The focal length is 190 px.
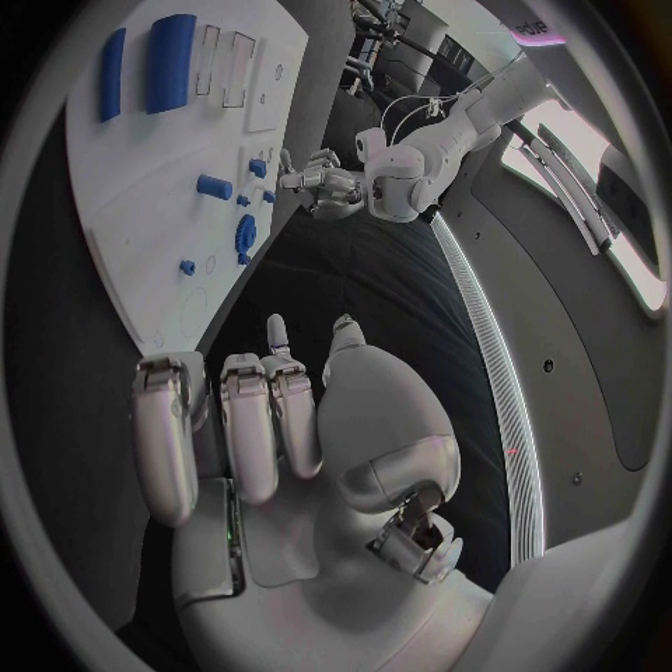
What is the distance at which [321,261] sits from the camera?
107.1 cm

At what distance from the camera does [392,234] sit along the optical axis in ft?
5.458

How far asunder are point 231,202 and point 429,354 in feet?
3.837

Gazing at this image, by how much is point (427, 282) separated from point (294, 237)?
115.9 cm

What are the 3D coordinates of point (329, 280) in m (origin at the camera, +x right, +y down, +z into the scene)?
(-0.002, -0.241, 1.022)

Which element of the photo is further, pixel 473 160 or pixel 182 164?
pixel 473 160

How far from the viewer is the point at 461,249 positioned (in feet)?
6.072

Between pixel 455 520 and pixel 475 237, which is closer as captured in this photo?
pixel 455 520

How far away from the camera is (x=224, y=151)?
16.4 centimetres

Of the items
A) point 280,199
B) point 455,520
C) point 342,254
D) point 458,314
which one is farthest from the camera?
point 458,314

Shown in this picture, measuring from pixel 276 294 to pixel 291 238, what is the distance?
1.265 feet

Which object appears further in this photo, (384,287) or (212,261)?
(384,287)

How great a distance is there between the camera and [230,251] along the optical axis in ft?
0.914

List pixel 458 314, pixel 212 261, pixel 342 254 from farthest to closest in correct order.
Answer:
pixel 458 314, pixel 342 254, pixel 212 261

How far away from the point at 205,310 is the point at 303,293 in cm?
67.5

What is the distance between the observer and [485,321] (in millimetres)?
1383

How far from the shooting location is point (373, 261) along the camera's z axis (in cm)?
129.1

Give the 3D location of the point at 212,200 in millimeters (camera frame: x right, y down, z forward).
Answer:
(-140, -128, 177)

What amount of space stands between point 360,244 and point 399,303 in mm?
459

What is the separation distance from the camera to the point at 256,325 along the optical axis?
746 millimetres

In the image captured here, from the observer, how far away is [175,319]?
0.588ft

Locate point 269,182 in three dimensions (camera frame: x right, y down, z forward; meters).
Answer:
(-0.121, -0.245, 0.321)

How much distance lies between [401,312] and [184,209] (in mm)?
1170
